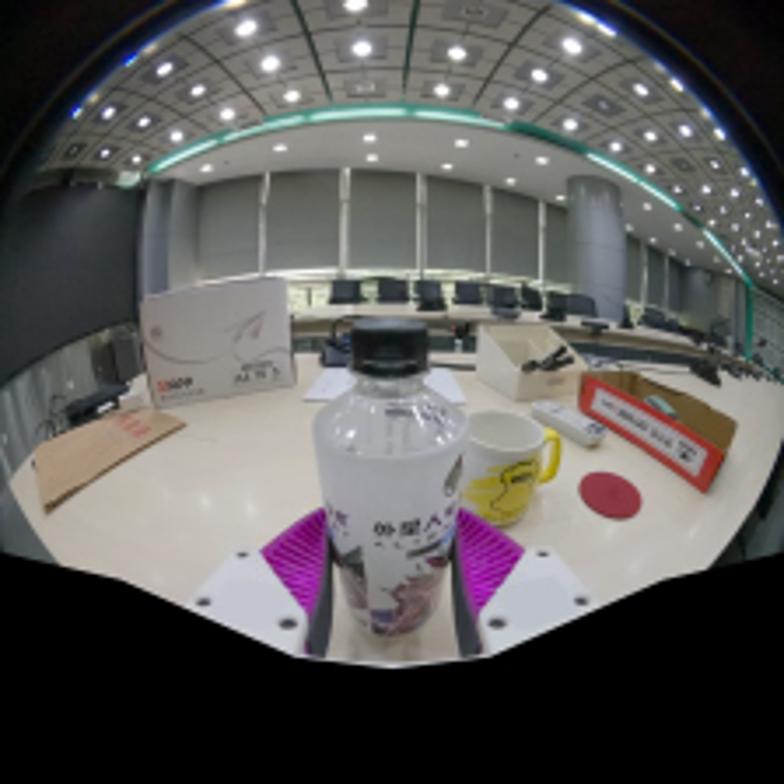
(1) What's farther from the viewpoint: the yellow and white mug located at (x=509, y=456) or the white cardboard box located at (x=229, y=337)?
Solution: the white cardboard box
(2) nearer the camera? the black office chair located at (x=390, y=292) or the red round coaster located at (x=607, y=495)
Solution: the red round coaster
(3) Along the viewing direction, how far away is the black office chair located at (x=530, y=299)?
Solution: roughly 5259 mm
